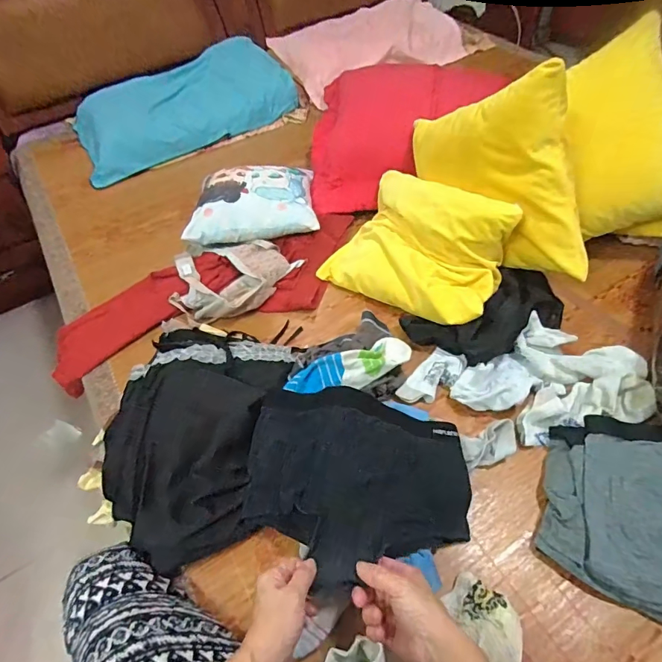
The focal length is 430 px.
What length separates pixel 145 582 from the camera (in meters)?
0.552

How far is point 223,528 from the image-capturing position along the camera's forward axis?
592mm

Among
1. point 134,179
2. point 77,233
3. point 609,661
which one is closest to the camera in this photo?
point 609,661

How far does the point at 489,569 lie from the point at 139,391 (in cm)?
59.1

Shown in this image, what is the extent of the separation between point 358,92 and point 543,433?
3.193 ft

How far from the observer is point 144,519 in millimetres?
586

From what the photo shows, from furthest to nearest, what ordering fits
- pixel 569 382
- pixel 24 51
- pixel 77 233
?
pixel 24 51 > pixel 77 233 > pixel 569 382

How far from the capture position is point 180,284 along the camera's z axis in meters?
0.924

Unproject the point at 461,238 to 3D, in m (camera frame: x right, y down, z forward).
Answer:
(0.234, -0.167, 0.772)

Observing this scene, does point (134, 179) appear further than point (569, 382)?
Yes

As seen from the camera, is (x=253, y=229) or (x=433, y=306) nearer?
(x=433, y=306)

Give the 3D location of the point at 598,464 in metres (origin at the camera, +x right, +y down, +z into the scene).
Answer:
(0.374, 0.187, 0.599)

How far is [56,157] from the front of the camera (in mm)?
1314

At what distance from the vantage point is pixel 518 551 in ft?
1.938

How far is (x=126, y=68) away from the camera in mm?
1525

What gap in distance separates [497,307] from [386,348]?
0.721 ft

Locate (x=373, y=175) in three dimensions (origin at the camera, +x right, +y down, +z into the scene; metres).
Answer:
(0.104, -0.377, 1.039)

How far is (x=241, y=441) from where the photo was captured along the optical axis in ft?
2.104

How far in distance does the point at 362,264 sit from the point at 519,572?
58.0 cm

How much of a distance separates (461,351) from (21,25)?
166.7 cm

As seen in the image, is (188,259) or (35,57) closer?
(188,259)

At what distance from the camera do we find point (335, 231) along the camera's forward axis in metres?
1.007

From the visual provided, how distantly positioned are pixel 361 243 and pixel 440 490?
1.709 ft
